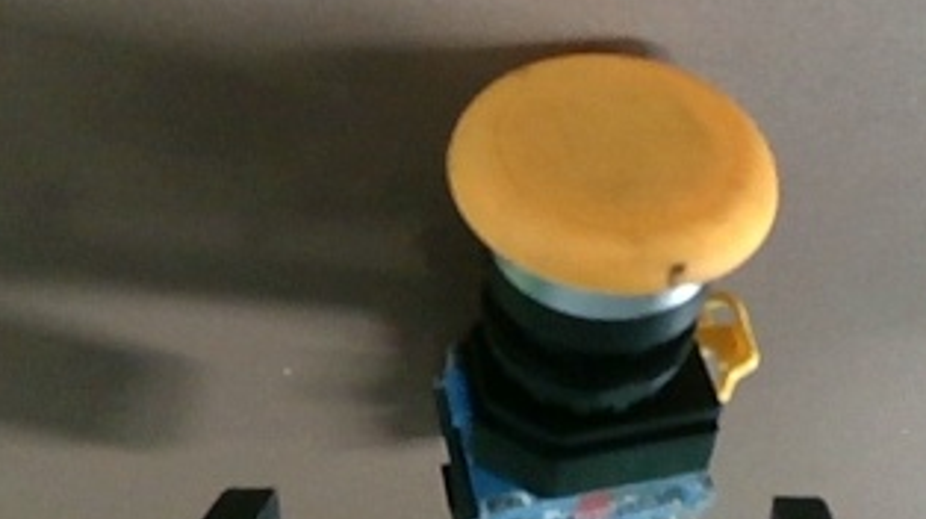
**How wide is the orange button where the fingers would close on it?
[A] 3.7 cm
[B] 8.0 cm
[C] 17.4 cm**
[A]

**Tell me the distance between the camera and the orange button.
[A] 12.7 cm
[B] 18.5 cm**
[A]

